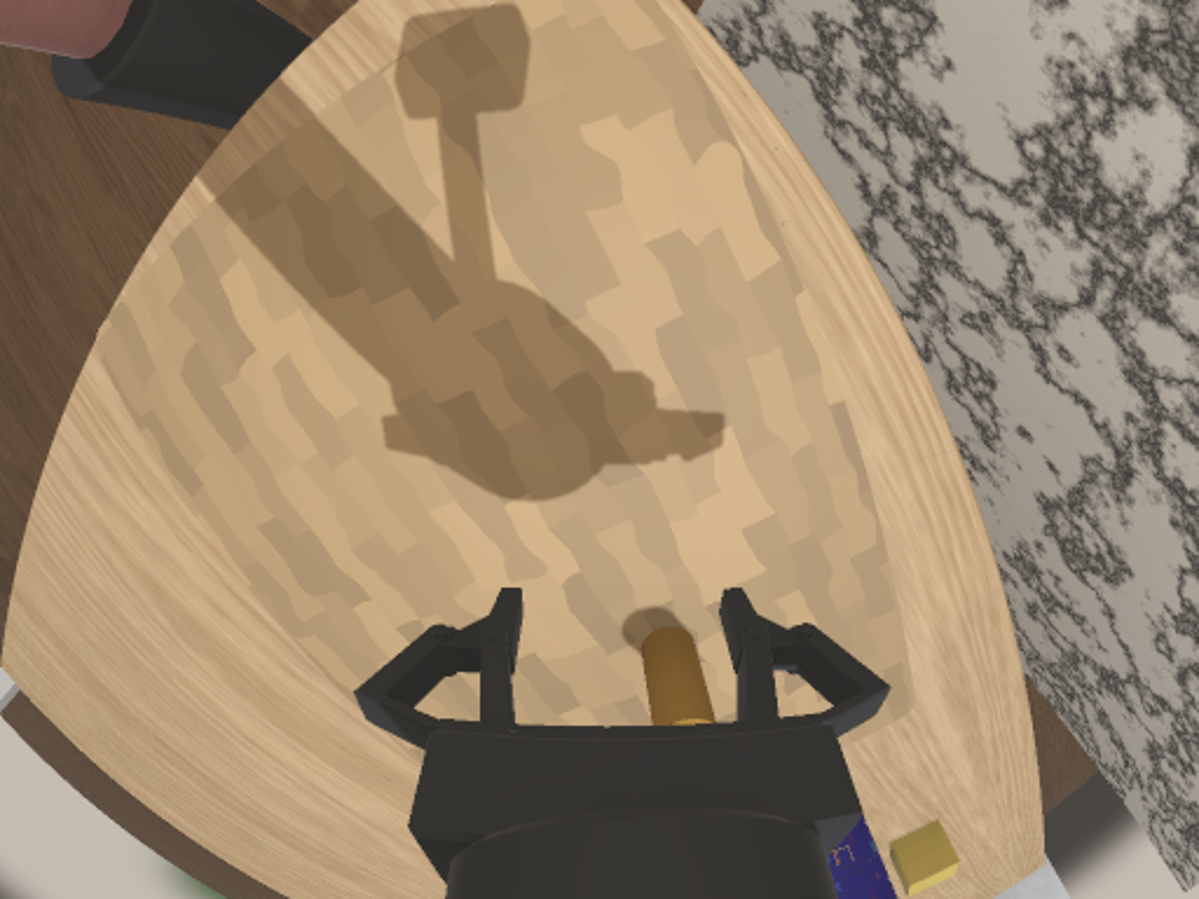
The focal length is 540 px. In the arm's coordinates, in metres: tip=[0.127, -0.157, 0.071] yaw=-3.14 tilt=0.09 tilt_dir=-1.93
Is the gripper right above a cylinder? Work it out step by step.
Cylinder: pixel (675, 680)
Spot straight below the gripper: (608, 492)
Offset right in the picture ≈ 0.031 m
Offset up in the picture ≈ -0.078 m
Picture right, in the arm's axes = (cos(yaw), sin(yaw)) = (cos(-3.14), sin(-3.14)) = (-1.000, -0.002)
Picture up, in the arm's axes = (-sin(yaw), cos(yaw)) = (0.002, -1.000)
Move = offset right · picture right + offset up · picture up = 0.031 · (-1.000, -0.002) + (-0.078) · (0.002, -1.000) = (-0.031, 0.078) m
Goal = tip + move = (0.127, -0.157) + (-0.031, 0.078) = (0.096, -0.079) m
Length of the move = √((-0.031)² + 0.078²) = 0.084 m
Lined up (within 0.02 m)? 0.084 ≥ 0.02, so no
